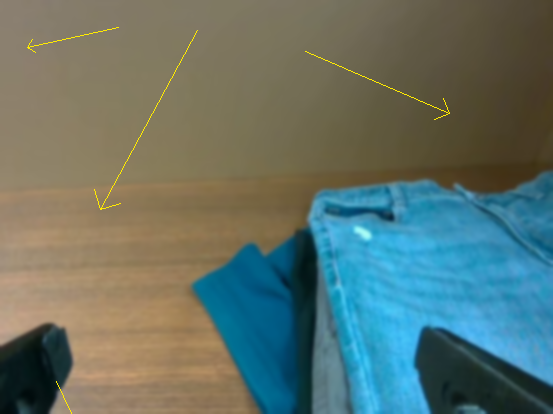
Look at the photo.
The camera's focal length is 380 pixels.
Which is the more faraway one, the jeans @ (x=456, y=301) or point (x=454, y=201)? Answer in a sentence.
I think point (x=454, y=201).
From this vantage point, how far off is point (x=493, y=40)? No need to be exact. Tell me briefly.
About 57 centimetres.
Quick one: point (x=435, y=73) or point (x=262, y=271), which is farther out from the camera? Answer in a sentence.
Point (x=435, y=73) is deeper.
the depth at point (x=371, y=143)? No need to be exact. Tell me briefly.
Maybe 63 centimetres.
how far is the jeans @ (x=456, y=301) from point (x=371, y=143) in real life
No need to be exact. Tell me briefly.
Estimated: 36 centimetres.
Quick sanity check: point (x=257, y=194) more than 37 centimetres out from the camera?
Yes
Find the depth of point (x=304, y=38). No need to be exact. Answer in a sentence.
Its depth is about 53 centimetres.
